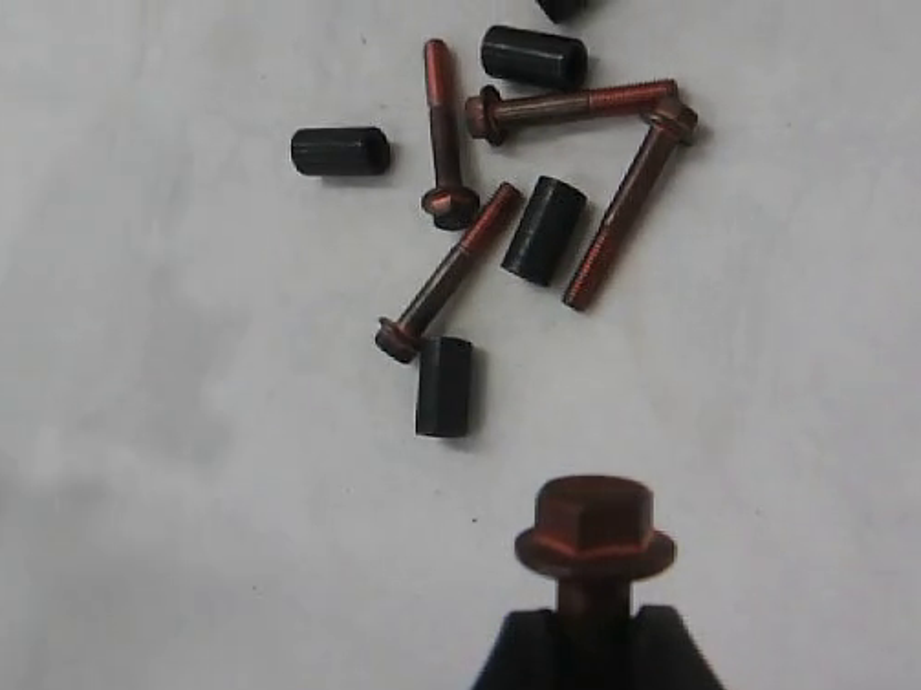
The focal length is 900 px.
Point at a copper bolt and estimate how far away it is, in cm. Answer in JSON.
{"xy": [491, 118], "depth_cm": 31.5}
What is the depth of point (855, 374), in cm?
26.9
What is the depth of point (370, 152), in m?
0.34
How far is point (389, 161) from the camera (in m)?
0.35
